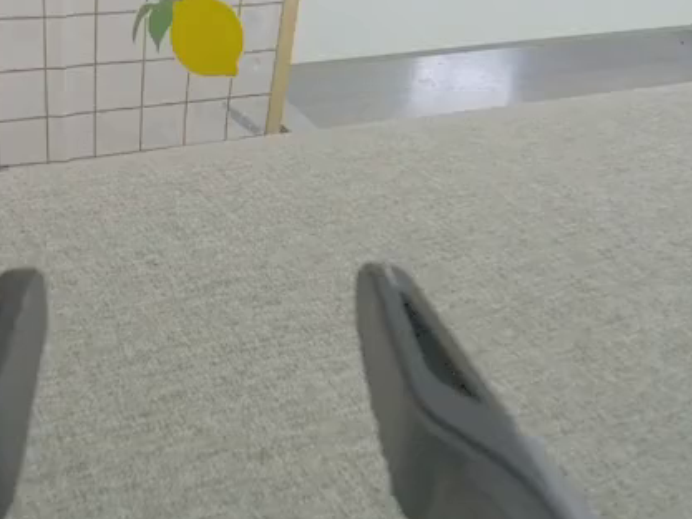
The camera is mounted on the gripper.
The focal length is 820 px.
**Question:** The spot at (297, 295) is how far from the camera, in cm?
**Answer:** about 21.1 cm

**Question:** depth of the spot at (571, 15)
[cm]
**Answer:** about 133.6 cm

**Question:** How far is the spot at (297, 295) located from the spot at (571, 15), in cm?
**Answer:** about 124.1 cm

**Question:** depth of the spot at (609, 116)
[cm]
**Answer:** about 36.1 cm

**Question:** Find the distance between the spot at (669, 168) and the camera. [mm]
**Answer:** about 320 mm

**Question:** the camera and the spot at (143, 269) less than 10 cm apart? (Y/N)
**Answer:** N

